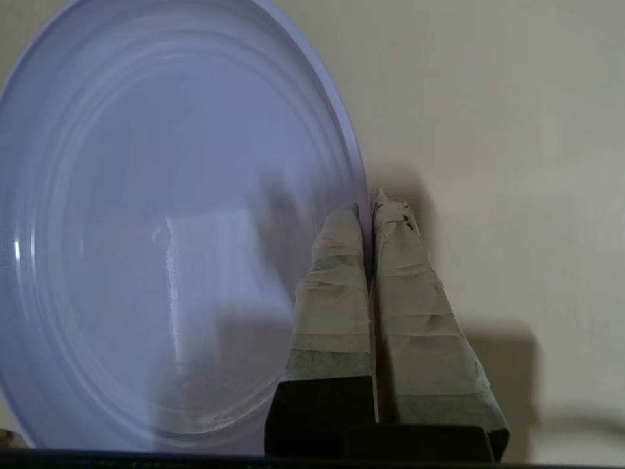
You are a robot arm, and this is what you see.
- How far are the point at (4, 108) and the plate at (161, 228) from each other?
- 8.4 cm
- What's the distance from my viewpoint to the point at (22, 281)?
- 20.6 cm
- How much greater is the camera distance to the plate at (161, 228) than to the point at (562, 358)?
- 7.1 cm
